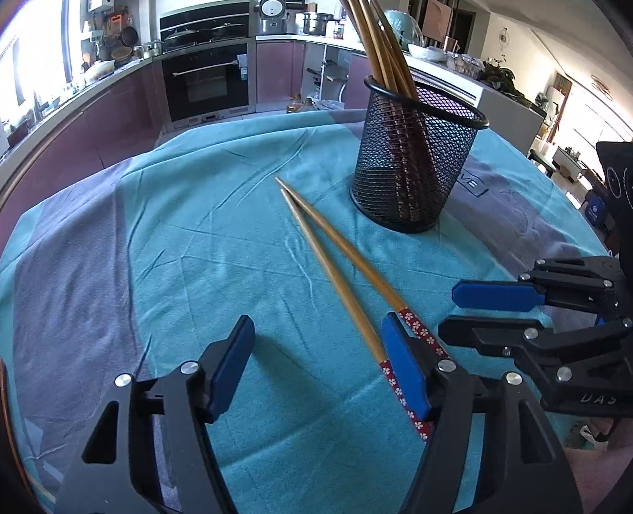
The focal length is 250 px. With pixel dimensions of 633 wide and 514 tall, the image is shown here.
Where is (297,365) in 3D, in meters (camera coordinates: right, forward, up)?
(-0.009, 0.110, -0.052)

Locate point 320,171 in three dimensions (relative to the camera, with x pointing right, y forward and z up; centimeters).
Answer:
(0.4, 20.6, 7.4)

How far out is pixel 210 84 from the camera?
157.8cm

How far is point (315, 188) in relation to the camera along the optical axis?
7.53 inches

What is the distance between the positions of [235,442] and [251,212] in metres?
0.14

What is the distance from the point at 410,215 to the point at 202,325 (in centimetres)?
14.7

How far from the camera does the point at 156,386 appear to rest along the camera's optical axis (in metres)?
0.06

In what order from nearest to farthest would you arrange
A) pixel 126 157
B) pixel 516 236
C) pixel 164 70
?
pixel 516 236 < pixel 126 157 < pixel 164 70

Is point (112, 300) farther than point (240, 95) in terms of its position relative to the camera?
No

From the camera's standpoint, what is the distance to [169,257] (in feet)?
0.45

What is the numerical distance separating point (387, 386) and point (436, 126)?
13.6cm

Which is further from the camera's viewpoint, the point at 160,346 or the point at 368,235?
the point at 368,235

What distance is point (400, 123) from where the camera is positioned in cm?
11.7

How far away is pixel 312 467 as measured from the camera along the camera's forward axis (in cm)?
7.9

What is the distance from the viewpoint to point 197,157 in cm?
19.7

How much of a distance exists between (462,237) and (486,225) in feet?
0.14

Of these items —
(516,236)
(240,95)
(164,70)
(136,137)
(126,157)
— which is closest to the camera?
(516,236)

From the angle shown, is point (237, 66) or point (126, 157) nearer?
point (126, 157)

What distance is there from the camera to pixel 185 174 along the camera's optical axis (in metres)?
0.18

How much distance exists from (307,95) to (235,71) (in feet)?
2.22

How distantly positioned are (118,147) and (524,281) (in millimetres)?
1386

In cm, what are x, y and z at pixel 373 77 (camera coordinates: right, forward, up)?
(3.7, 12.8, 11.8)

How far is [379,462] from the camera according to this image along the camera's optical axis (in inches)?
3.18
